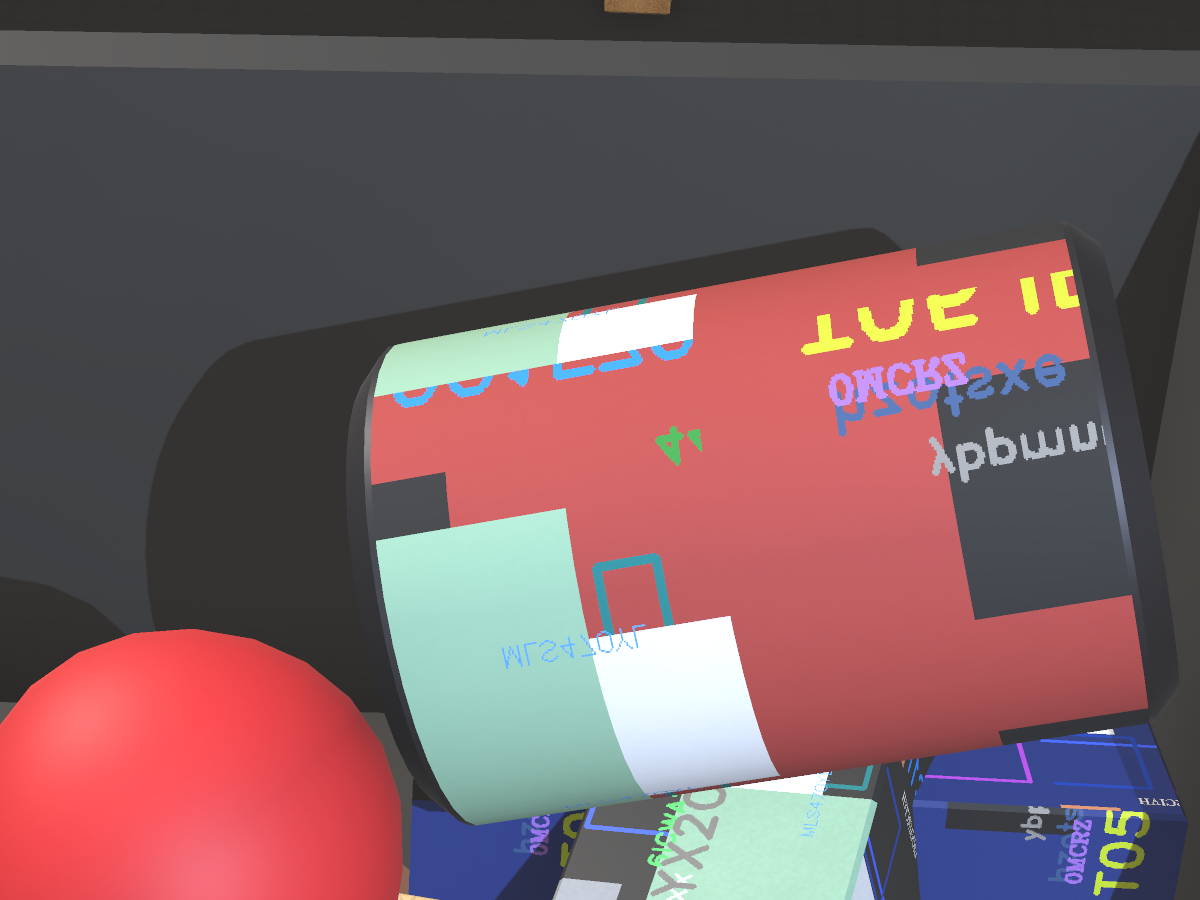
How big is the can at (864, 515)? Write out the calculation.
Physical span: about 10.9 cm
Endpoints: (358, 607), (1147, 464)
Span in the image = sqrt((1147 - 358)^2 + (607 - 464)^2) = 802 px
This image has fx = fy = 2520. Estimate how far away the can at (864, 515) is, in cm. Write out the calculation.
Distance from the camera = focal length * physical span / span in the image = 2520 * 10.9 / 802 = 34.2 cm
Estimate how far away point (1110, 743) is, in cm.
42.3
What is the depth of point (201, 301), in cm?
48.5
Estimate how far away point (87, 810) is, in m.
0.31
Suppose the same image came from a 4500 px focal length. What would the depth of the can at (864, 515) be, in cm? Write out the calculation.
Distance from the camera = focal length * physical span / span in the image = 4500 * 10.9 / 802 = 61.2 cm
